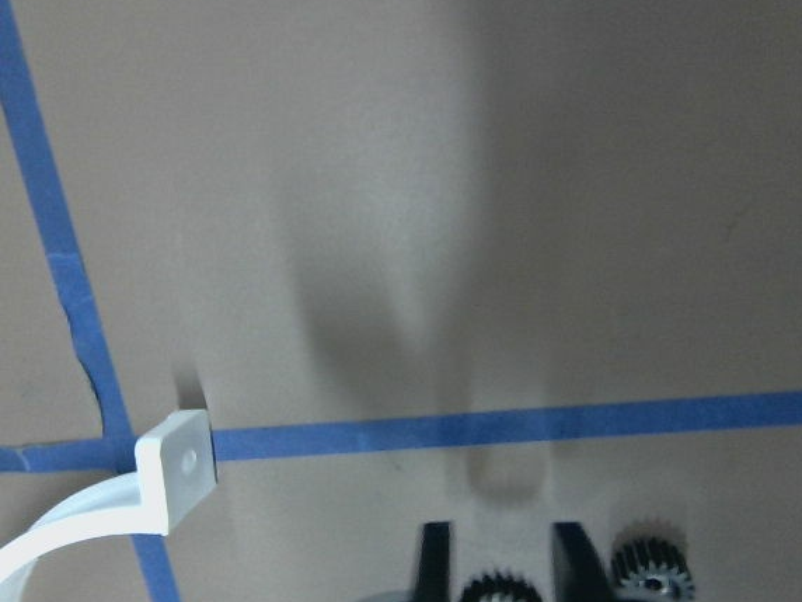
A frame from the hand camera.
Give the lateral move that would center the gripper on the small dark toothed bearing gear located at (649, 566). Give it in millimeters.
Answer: Right by 42 millimeters
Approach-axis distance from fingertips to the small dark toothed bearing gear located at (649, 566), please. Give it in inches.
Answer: 0.7 inches
